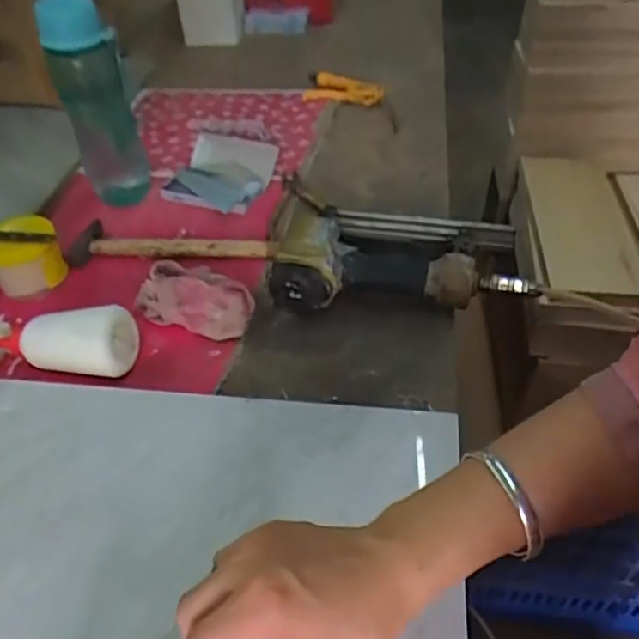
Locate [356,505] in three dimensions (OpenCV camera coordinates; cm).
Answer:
(2.8, 14.2, 45.2)

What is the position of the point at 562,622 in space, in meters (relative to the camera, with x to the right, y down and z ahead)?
(0.402, 0.500, 0.977)

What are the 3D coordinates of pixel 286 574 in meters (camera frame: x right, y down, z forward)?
(-0.016, 0.121, 0.281)

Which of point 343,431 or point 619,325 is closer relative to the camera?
point 343,431

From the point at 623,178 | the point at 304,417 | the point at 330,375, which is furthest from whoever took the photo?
the point at 623,178

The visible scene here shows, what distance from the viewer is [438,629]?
359mm

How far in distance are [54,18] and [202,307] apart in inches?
13.81

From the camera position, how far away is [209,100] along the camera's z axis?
101.5 centimetres

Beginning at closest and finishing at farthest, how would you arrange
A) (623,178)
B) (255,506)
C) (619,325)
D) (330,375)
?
(255,506), (330,375), (619,325), (623,178)

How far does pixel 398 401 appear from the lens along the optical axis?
52.8 cm

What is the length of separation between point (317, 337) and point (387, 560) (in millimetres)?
309

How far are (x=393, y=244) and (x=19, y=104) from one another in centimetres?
71.3

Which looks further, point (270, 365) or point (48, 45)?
point (48, 45)

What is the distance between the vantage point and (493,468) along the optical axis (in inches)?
12.96

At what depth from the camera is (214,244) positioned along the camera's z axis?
0.687 metres

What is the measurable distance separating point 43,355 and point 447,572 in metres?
0.414

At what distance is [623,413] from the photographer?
0.317m

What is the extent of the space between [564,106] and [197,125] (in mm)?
537

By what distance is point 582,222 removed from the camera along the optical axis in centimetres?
88.3

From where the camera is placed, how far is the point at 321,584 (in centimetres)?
28.1

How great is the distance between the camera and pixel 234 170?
0.819 metres

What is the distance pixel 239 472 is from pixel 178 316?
0.196 m

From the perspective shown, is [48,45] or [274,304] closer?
[274,304]
